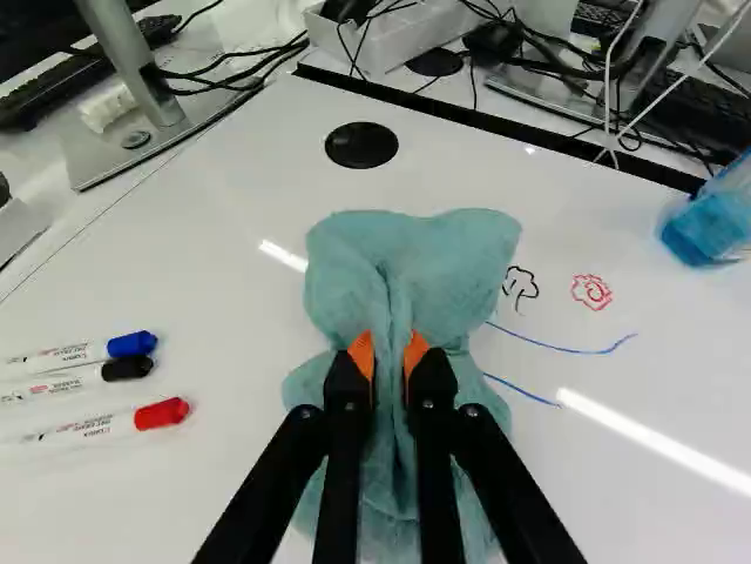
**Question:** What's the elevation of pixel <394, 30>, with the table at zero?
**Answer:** 2.1 inches.

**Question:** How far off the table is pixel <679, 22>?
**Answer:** 4.6 inches.

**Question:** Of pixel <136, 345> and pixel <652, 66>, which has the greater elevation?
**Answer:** Pixel <652, 66>.

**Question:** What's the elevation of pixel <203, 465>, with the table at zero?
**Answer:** 0.0 inches.

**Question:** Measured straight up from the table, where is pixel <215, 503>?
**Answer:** 0.0 inches.

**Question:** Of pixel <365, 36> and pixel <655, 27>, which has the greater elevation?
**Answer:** Pixel <655, 27>.

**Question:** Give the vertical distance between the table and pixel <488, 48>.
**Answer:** 1.2 inches.

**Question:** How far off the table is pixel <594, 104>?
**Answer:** 0.8 inches.

